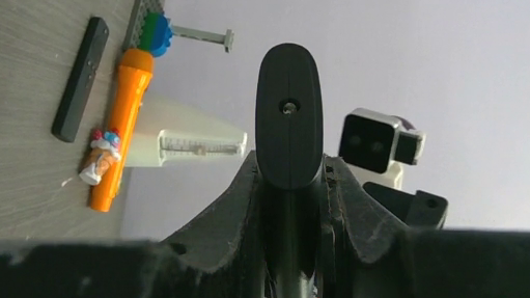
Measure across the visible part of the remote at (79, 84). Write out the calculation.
Physical size ≈ 15.1 cm
Opposite edges: (61, 140), (101, 19)
Size in pixels = sqrt((101 - 61)^2 + (140 - 19)^2) = 127 px
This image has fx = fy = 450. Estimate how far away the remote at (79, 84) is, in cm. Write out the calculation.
Distance = focal length * physical size / size in pixels = 450 * 15.1 / 127 = 53.5 cm
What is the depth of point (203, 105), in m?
0.883
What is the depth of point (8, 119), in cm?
39.7
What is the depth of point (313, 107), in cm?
9.9
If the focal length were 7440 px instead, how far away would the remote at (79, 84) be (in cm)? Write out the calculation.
Distance = focal length * physical size / size in pixels = 7440 * 15.1 / 127 = 884.6 cm
